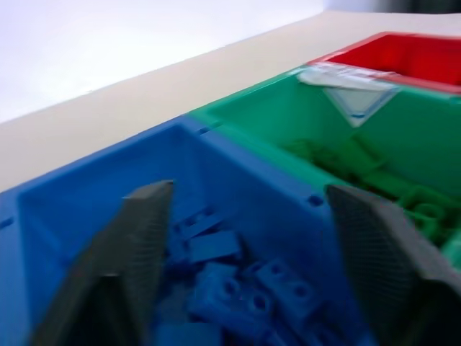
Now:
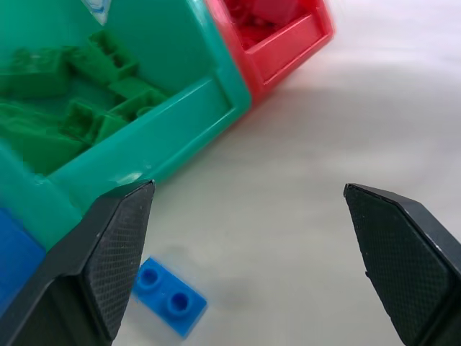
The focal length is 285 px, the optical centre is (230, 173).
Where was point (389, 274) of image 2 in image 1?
on the gripper
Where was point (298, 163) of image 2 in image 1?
out of view
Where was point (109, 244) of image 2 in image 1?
on the gripper
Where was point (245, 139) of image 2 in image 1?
out of view
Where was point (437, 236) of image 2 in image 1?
on the gripper
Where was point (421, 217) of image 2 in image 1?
on the gripper
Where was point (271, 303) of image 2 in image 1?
out of view
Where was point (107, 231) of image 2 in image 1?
on the gripper
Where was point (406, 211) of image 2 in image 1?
on the gripper
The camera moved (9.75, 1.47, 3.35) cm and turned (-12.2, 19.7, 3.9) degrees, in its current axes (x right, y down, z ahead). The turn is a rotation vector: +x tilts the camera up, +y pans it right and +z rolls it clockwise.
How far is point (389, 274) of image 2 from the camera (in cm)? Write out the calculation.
Match in image 1: it moves with the camera, so can't triangulate
Depth by eye ≈ 7.5 cm
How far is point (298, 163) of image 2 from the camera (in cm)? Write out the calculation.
Match in image 1: out of view, so can't triangulate
Depth by eye ≈ 16.9 cm
